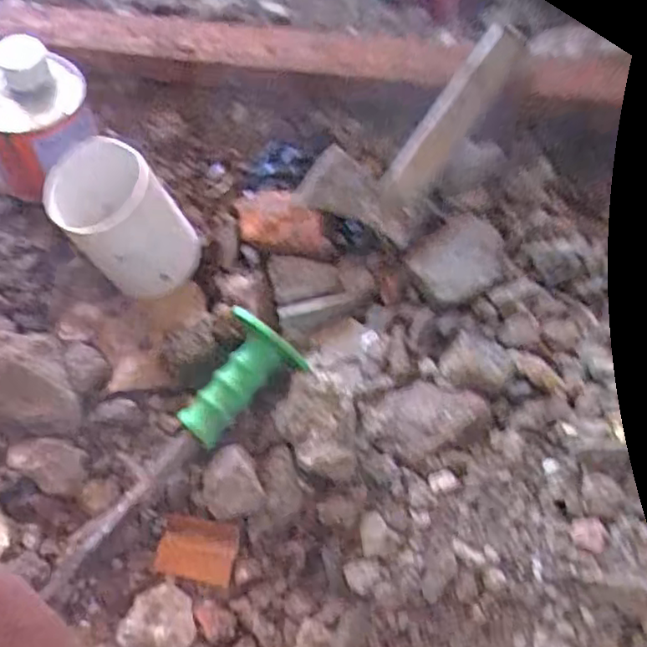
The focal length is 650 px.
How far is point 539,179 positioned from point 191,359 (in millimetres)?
363

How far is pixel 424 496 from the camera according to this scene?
0.46 meters

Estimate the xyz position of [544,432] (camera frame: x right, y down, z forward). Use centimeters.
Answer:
(16.0, 7.9, 47.0)

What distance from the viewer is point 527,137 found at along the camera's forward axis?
609mm

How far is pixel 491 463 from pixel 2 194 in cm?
49.9

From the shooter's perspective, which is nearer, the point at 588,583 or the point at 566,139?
the point at 588,583

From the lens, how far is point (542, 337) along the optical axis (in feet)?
1.69

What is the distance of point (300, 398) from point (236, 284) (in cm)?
14.3

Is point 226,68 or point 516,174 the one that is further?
point 226,68

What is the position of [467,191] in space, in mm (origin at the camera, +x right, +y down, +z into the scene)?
(132, -121, 595)

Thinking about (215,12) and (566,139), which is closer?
(566,139)

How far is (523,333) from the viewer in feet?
1.71

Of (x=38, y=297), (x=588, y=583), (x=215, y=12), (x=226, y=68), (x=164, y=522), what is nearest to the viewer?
(x=588, y=583)

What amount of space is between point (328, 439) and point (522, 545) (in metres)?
0.15

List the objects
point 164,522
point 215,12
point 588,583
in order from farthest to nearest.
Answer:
point 215,12, point 164,522, point 588,583

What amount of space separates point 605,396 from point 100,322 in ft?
1.32

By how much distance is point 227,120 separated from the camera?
2.191 ft

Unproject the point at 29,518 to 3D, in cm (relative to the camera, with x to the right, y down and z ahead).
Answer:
(-22.1, 14.7, 48.9)

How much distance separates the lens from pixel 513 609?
420 millimetres

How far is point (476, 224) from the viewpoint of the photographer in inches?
22.70

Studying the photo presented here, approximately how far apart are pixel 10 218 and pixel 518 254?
461 mm

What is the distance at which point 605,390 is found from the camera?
469mm

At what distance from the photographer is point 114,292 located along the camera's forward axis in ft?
1.84
